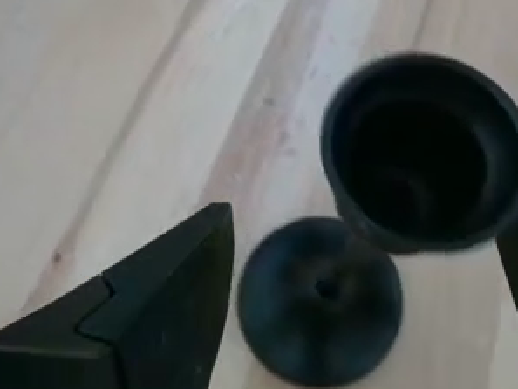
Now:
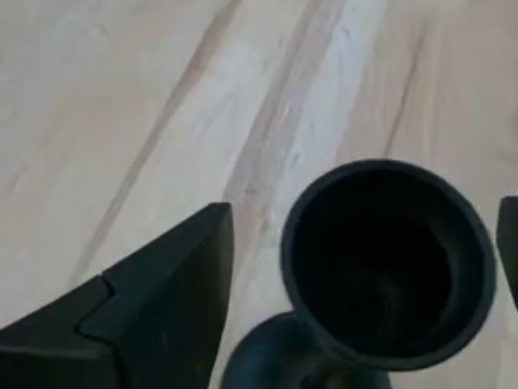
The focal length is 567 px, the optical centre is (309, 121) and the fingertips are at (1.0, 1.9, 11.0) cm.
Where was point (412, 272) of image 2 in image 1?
[444, 168]
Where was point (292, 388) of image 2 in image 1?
[308, 288]
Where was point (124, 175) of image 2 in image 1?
[140, 86]
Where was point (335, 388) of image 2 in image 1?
[349, 288]
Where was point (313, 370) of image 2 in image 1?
[328, 272]
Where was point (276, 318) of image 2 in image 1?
[290, 226]
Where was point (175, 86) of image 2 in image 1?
out of view
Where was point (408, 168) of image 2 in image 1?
[445, 61]
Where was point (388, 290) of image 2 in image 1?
[417, 190]
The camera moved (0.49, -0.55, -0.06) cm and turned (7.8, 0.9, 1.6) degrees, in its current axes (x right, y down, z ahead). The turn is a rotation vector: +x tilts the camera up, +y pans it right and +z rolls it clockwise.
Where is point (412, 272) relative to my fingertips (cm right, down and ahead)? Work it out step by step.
Same point in image 1: (444, 168)
Lens distortion: small
Corrected for the turn = (444, 168) rotated by (-7.8, -0.9, -1.6) degrees = (440, 243)
Disparity in y = 243 - 272 = -29 px
Pixels from centre = 243 - 121 = 122 px
Depth = (focal length · move down - pixels from centre · move ahead) / disparity = (567 · (-0.55) - 122 · (-0.06)) / (-29) = (-311.85 - (-7.32)) / (-29) = -304.53 / (-29) = 10.5 cm
Right of the camera = (x - centre x) · depth / focal length = (412 - 309) · 10.5 / 567 = 1.9 cm
Down from the camera = (y - centre y) · depth / focal length = (272 - 121) · 10.5 / 567 = 2.8 cm
Offset = (right, down, depth) - fingertips = (1.9, 2.8, 10.5) - (1.0, 1.9, 11.0) = (0.9, 0.9, -0.5) cm
Between the fingers? yes
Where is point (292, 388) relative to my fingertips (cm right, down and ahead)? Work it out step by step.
Same point in image 1: (308, 288)
Lens distortion: small
Corrected for the turn = (308, 288) rotated by (-7.8, -0.9, -1.6) degrees = (305, 376)
Disparity in x = 305 - 292 = 13 px
Pixels from centre = 305 - 309 = -4 px
Depth = (focal length · move right - pixels from centre · move ahead) / disparity = (567 · 0.49 - (-4) · (-0.06)) / 13 = (277.83 - 0.24) / 13 = 277.59 / 13 = 21.4 cm
Right of the camera = (x - centre x) · depth / focal length = (292 - 309) · 21.4 / 567 = -0.6 cm
Down from the camera = (y - centre y) · depth / focal length = (388 - 121) · 21.4 / 567 = 10.1 cm
Offset = (right, down, depth) - fingertips = (-0.6, 10.1, 21.4) - (1.0, 1.9, 11.0) = (-1.6, 8.2, 10.4) cm
Between the fingers? no
